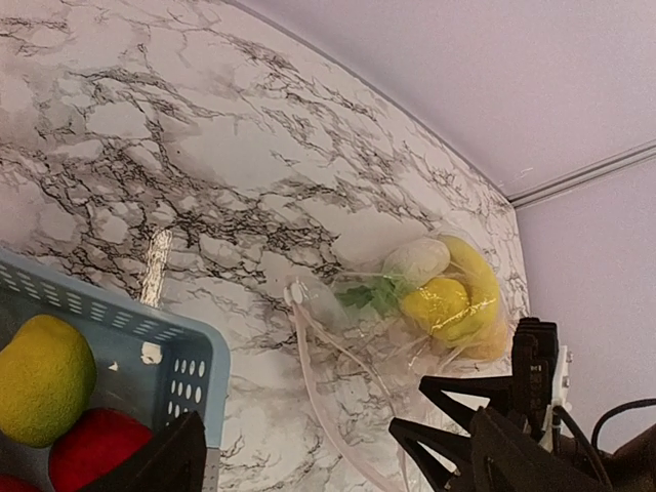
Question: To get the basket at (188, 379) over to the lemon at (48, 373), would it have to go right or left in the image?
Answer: Left.

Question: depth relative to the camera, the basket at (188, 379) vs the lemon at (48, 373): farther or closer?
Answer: Farther.

